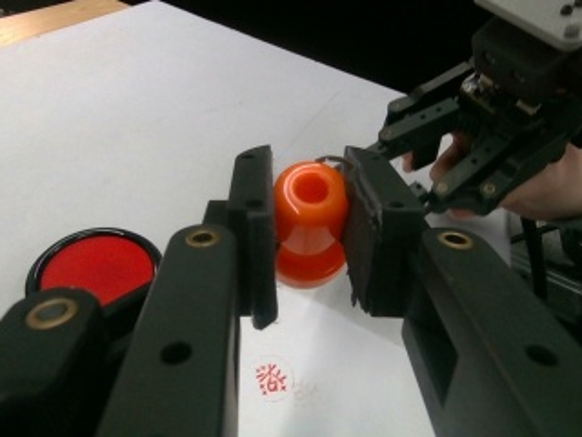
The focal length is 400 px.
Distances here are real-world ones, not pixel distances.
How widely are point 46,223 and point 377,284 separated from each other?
0.756 feet

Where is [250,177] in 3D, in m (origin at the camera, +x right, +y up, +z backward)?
(-0.009, 0.009, -0.085)

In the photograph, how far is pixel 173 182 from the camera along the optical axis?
0.939 feet

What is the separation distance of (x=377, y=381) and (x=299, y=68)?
1.241 ft

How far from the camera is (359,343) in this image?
0.741 feet

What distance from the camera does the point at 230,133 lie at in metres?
0.35

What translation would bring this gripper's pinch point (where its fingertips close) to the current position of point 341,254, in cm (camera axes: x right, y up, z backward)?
(1.1, -1.3, 1.0)

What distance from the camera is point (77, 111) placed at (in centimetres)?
32.2

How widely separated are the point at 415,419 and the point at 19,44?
462mm

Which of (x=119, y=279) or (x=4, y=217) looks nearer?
(x=119, y=279)

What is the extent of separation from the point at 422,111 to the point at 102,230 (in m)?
0.20

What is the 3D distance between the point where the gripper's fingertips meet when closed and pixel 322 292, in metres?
0.15

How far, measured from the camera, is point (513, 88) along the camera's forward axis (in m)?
0.20

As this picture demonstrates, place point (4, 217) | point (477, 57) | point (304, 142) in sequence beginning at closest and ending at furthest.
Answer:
point (477, 57)
point (4, 217)
point (304, 142)

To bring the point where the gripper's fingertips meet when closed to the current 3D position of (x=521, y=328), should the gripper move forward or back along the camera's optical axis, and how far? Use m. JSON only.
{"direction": "back", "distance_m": 0.056}

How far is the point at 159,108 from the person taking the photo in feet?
1.15

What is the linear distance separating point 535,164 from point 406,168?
77mm

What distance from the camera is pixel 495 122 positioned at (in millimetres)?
213

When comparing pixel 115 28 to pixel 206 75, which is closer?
pixel 206 75

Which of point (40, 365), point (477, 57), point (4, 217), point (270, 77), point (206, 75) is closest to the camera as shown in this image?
point (40, 365)

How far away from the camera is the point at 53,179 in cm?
26.3

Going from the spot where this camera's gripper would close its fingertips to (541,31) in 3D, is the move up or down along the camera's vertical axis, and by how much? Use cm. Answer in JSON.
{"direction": "up", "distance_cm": 7.4}

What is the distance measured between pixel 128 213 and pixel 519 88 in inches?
9.23

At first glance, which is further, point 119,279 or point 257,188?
point 119,279

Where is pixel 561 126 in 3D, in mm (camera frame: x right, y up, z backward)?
(137, 47, -203)

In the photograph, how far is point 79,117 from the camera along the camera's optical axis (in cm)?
31.7

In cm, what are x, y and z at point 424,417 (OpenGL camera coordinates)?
(6.8, -10.1, -20.2)
